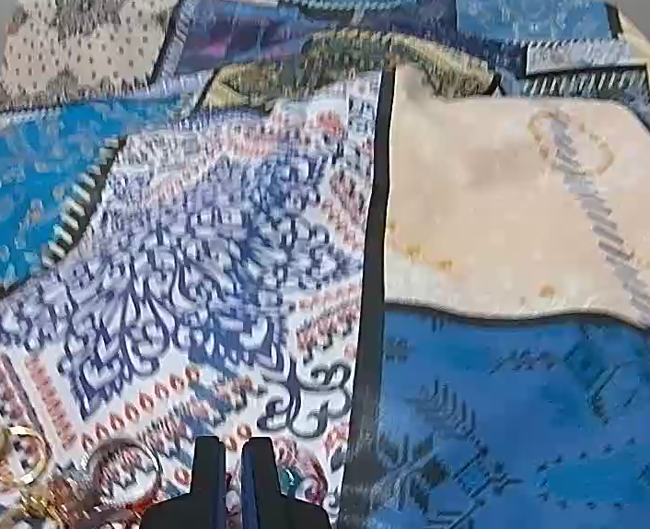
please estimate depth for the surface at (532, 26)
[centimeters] About 59.5 cm.
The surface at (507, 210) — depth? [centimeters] About 24.4 cm.
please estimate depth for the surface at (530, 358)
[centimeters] Around 16.2 cm.
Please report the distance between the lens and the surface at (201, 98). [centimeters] I'd say 44.6 cm.
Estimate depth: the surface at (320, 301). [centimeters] Roughly 18.1 cm from the viewpoint.
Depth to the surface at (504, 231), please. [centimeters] Maybe 23.0 cm.
